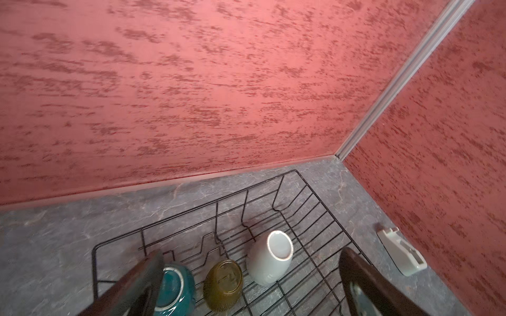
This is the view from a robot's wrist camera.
(1) Tell me the gap between the fingertips and the mug at 271,252. Use millimetres.
Solution: 250
